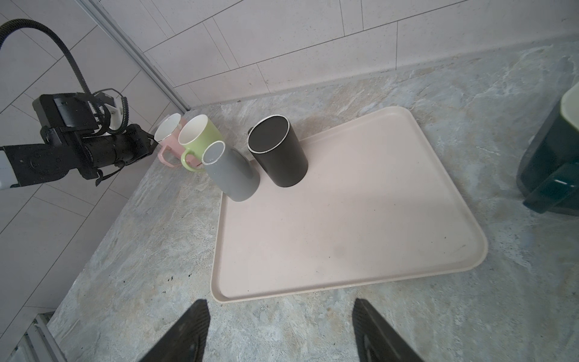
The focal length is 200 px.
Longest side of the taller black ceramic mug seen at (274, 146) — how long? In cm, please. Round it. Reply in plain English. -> Maybe 12cm.
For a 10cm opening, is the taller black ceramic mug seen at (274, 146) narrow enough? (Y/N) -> Y
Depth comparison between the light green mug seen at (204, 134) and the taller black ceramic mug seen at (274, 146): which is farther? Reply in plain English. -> the light green mug
